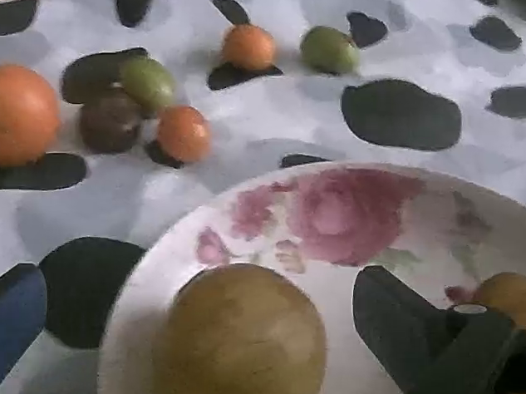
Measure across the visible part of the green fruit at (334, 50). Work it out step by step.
Physical size ≈ 3.7 cm
Opposite edges: (301, 43), (357, 56)
Apparent size = sqrt((357 - 301)^2 + (56 - 43)^2) = 57 px
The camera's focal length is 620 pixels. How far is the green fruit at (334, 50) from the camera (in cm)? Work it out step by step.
Depth = focal length * physical size / apparent size = 620 * 3.7 / 57 = 40.2 cm
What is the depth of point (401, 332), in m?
0.11
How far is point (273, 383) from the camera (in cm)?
16.3
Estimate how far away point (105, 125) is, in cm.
31.5
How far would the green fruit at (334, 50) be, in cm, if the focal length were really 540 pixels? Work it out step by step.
Depth = focal length * physical size / apparent size = 540 * 3.7 / 57 = 35.1 cm
